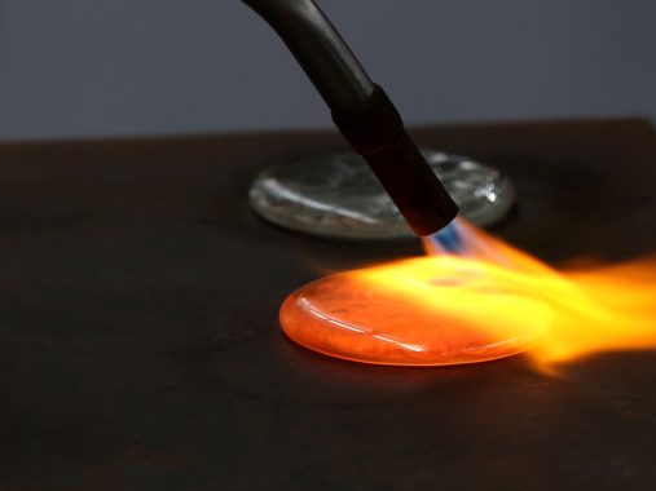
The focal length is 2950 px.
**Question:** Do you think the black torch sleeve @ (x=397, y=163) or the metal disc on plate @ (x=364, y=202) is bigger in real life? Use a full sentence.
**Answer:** Taking the black torch sleeve @ (x=397, y=163) and the metal disc on plate @ (x=364, y=202) at their real sizes, the bigger is the metal disc on plate.

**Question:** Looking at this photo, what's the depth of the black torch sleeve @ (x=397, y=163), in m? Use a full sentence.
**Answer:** Seen from the camera, the black torch sleeve @ (x=397, y=163) lies at a depth of 0.887 m.

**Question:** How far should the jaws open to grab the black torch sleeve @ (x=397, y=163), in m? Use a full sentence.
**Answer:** The width across the black torch sleeve @ (x=397, y=163) works out to 0.015 m.

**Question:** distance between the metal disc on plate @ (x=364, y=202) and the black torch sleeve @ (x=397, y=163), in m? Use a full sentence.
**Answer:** The distance separating the metal disc on plate @ (x=364, y=202) and the black torch sleeve @ (x=397, y=163) is roughly 0.099 m.

